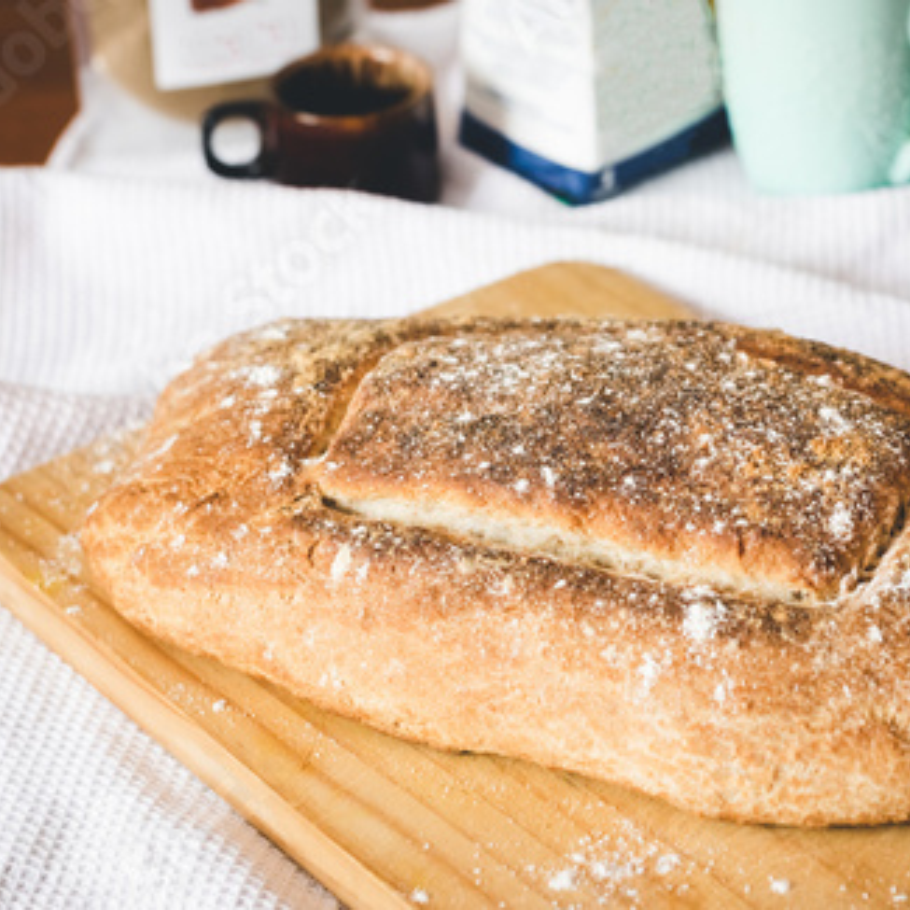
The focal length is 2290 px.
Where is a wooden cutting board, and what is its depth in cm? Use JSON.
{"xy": [564, 813], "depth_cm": 59.4}
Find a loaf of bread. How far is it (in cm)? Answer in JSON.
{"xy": [653, 564], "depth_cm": 60.4}
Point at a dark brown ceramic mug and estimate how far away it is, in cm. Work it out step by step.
Location: (343, 124)
Endpoints: (203, 130), (432, 121)
Size in the image = √((432 − 203)² + (130 − 121)²) = 229 px
Physical size ≈ 8.8 cm
Depth = focal length × physical size / size in the image = 2290 × 8.8 / 229 = 88.0 cm
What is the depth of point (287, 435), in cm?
64.7
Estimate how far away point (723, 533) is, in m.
0.597
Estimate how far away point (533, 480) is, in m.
0.615
